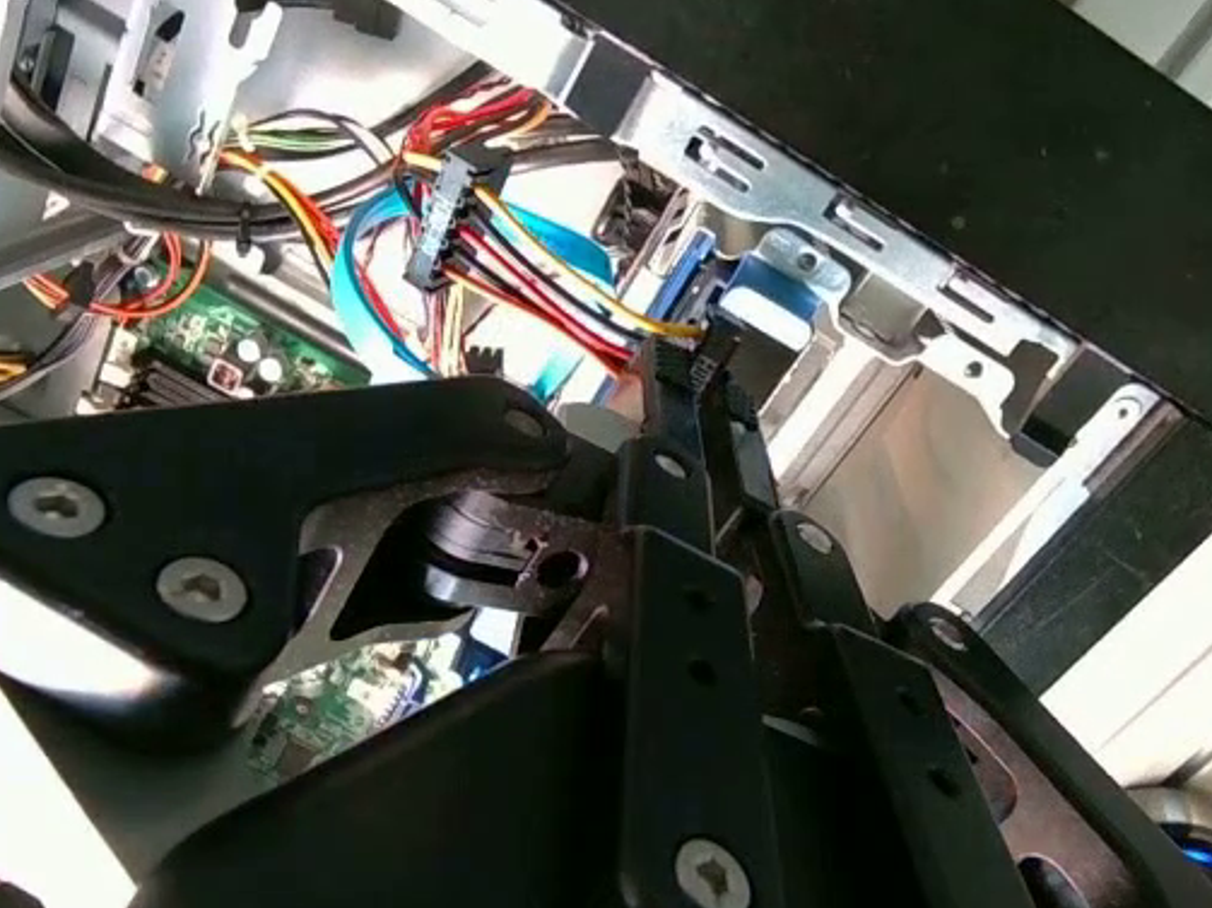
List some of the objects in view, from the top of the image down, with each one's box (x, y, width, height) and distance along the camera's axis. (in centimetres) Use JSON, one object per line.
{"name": "green circuit board", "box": [137, 287, 232, 110], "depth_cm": 33.8}
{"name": "green circuit board", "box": [248, 638, 215, 147], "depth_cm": 41.4}

